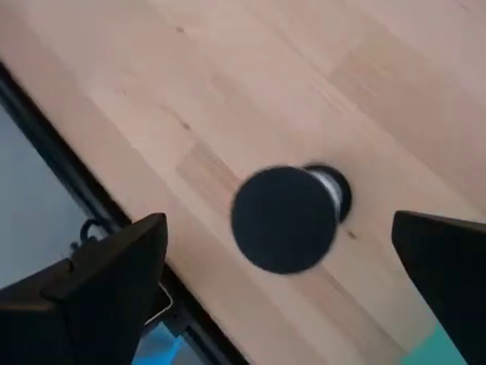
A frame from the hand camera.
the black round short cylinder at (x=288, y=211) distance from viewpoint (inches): 5.8
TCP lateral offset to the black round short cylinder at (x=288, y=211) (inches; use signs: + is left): -0.2
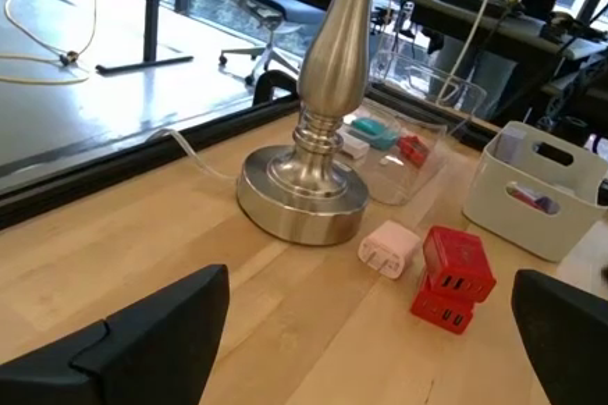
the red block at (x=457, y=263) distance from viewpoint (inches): 13.6
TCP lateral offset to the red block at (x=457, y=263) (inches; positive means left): -3.5
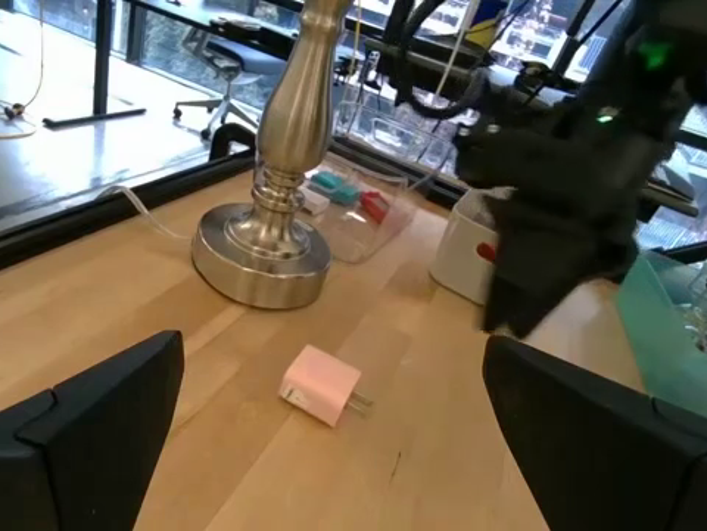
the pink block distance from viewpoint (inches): 12.8
